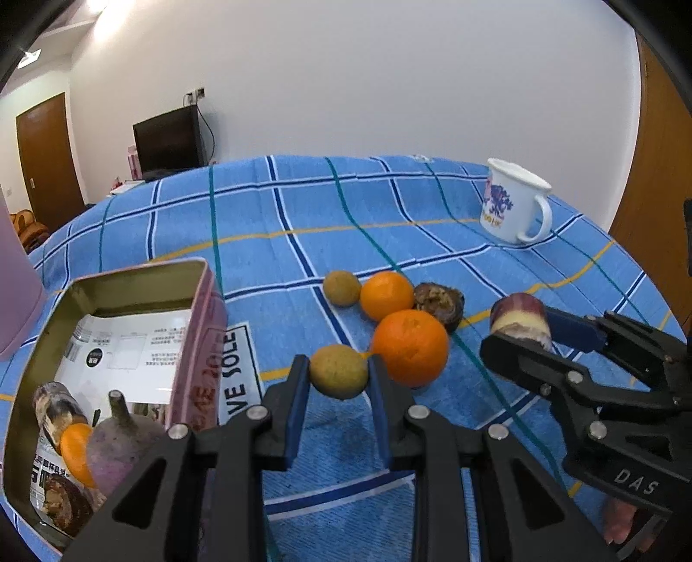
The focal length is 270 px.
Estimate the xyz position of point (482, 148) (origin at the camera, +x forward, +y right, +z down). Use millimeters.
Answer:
(921, 642, -662)

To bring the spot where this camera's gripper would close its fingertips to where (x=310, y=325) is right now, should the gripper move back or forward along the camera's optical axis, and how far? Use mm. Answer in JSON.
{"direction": "forward", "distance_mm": 53}

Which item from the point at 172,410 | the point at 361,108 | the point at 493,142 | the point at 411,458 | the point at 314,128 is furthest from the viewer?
the point at 314,128

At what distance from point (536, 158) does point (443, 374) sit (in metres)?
1.260

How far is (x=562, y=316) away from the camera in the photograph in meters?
0.109

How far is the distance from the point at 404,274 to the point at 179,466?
0.713ft

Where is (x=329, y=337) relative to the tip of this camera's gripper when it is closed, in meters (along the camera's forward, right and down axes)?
(0.045, -0.006, -0.007)

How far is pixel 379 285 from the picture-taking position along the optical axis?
0.561 feet

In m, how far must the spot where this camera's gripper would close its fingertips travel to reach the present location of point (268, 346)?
0.060

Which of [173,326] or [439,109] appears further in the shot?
[439,109]

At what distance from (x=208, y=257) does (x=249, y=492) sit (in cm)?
23.1

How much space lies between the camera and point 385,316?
16.7 centimetres

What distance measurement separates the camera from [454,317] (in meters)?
0.169

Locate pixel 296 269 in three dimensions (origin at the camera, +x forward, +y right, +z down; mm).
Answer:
(227, -37, -23)

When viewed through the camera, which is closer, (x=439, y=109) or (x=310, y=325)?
(x=310, y=325)

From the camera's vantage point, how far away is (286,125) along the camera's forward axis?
1.168 meters

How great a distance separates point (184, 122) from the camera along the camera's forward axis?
1154 millimetres

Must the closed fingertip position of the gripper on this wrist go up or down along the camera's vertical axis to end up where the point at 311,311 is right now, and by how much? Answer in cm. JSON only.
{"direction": "up", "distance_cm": 2.3}

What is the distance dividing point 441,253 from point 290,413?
23.4cm

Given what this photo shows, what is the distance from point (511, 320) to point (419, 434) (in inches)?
2.99

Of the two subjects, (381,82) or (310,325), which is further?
(381,82)

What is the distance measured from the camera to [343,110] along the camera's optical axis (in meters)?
1.036

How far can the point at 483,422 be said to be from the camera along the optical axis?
0.128 metres

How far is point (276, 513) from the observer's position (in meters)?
0.092

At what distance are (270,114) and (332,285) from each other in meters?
1.407

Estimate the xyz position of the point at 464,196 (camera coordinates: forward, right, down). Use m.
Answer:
(0.353, 0.192, -0.153)

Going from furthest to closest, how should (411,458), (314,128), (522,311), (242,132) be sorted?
1. (242,132)
2. (314,128)
3. (522,311)
4. (411,458)
